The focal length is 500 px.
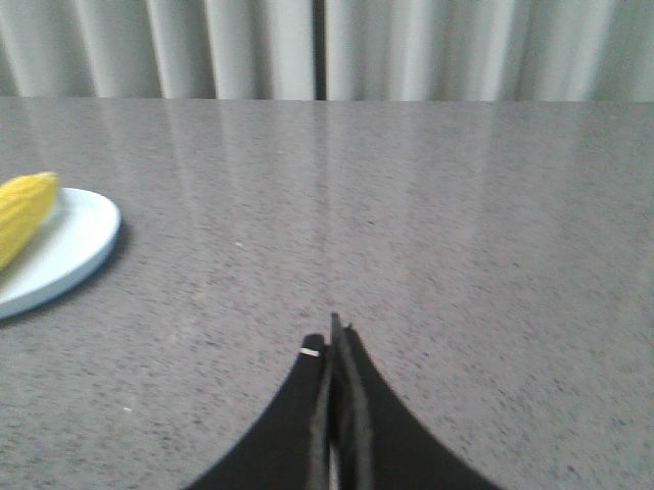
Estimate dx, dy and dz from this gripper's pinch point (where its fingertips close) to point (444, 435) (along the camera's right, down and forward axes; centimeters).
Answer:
(5.9, 7.2, 14.3)

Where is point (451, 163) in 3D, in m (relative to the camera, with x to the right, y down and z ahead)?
(0.138, -0.075, 0.545)

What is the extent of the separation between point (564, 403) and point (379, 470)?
252 mm

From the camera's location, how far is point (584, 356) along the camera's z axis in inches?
11.90

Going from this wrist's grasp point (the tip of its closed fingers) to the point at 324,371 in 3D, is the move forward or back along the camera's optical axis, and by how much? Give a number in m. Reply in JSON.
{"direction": "back", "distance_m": 0.024}

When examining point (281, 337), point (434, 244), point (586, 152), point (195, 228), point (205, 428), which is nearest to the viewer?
point (205, 428)

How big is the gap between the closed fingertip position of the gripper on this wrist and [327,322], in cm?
21.9

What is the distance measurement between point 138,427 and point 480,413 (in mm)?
182

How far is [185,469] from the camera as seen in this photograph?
0.814 ft

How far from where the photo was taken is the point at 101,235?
41.8cm

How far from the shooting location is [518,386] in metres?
0.285

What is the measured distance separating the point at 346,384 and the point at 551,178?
48.1 cm

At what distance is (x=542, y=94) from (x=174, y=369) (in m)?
0.661

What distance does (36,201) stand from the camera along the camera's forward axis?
420 millimetres

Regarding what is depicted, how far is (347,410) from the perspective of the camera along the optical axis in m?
0.082

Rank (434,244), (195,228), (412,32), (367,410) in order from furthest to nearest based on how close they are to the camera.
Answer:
(412,32)
(195,228)
(434,244)
(367,410)

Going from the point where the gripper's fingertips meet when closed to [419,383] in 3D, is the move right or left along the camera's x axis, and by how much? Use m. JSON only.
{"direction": "right", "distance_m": 0.052}

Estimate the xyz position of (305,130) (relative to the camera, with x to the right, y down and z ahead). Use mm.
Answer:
(-24, -133, 649)

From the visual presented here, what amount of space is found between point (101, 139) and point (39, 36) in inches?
10.83

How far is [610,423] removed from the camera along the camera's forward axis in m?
0.263

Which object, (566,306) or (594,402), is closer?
(594,402)

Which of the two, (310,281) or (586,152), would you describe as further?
(586,152)

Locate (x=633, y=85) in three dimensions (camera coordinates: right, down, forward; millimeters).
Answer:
(432, -207, 710)

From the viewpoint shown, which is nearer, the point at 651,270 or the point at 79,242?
the point at 651,270

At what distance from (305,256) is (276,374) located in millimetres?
122

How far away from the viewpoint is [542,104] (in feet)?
2.310

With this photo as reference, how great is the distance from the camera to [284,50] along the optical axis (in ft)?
2.411
